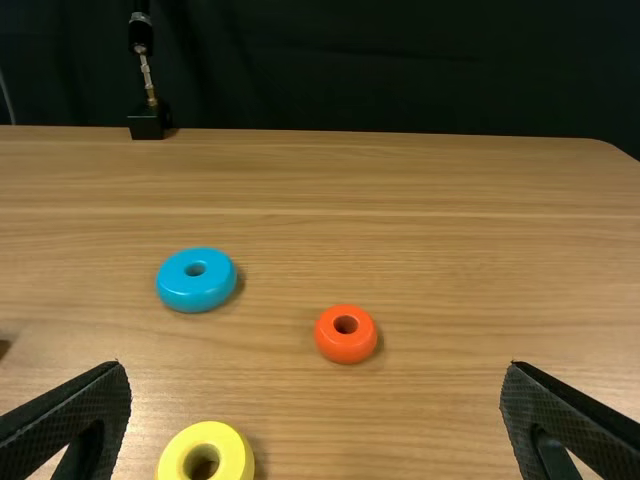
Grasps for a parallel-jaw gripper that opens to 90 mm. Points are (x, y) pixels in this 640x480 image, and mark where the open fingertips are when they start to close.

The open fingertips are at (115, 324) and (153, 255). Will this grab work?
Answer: No

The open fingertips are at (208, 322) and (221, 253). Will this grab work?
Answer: Yes

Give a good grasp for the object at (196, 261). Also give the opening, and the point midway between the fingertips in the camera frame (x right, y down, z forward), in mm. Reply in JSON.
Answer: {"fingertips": [[144, 297], [248, 274]], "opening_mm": 84, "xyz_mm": [-94, 36, 316]}

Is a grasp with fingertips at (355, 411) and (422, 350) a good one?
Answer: No

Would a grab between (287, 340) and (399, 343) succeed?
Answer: Yes

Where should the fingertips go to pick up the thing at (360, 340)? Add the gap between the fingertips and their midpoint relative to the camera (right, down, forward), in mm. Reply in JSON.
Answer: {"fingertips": [[299, 335], [389, 347]], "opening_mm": 64, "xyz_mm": [22, 71, 275]}

